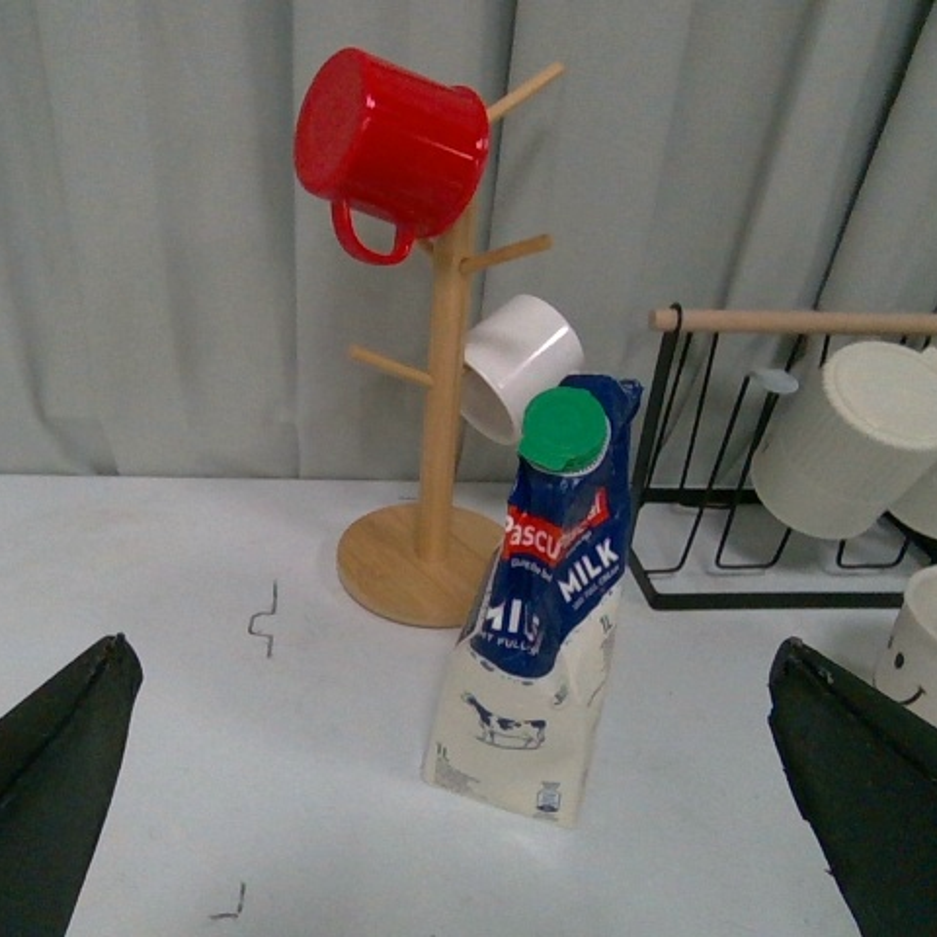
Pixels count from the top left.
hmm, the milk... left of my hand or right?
right
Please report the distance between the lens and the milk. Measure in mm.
298
